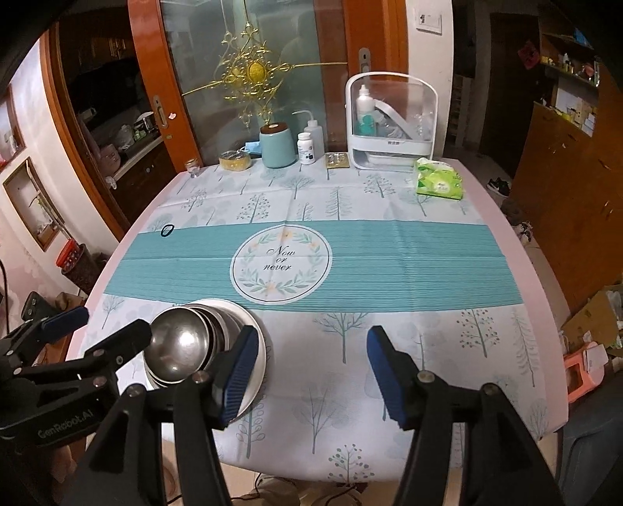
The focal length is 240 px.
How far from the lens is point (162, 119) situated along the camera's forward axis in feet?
2.22

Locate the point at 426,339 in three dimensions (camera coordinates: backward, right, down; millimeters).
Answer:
(-324, 174, 110)

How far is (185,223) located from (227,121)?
0.45m

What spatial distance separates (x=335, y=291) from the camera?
0.40 m

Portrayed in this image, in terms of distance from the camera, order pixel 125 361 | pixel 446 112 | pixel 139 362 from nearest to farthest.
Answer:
1. pixel 125 361
2. pixel 139 362
3. pixel 446 112

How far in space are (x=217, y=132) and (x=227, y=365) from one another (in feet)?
3.02

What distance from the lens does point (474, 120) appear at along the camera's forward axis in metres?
2.15

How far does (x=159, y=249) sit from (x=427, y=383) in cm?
63.5

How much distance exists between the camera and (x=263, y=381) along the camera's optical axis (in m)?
0.31

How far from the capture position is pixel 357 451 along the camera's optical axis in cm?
23.5

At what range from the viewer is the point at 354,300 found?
0.38 metres

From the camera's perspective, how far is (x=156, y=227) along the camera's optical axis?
592 millimetres

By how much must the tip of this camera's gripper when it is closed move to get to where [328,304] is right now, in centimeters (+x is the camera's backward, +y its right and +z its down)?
(-25.5, 2.5, 2.3)

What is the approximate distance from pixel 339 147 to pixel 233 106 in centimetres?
42.2

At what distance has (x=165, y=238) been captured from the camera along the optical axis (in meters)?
0.55

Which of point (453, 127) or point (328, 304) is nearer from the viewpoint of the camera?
point (328, 304)

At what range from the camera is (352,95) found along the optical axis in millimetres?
496

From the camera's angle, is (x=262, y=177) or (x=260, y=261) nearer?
(x=260, y=261)

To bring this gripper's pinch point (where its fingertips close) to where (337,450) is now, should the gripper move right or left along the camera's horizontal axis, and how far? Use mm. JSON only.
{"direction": "right", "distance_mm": 30}

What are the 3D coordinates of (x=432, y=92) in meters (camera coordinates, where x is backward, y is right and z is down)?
(-0.439, 0.316, -0.462)

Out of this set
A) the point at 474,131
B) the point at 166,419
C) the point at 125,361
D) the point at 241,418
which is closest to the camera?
the point at 166,419

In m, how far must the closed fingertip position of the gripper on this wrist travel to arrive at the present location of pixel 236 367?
0.05

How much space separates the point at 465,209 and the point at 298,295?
1.549ft

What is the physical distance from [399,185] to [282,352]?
0.52 m

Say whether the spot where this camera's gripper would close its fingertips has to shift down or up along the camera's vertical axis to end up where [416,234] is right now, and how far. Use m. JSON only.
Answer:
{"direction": "up", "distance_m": 0.107}

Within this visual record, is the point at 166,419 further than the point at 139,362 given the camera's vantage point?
No

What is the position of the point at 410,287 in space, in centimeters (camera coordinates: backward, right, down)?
(-38.7, 16.9, 3.4)
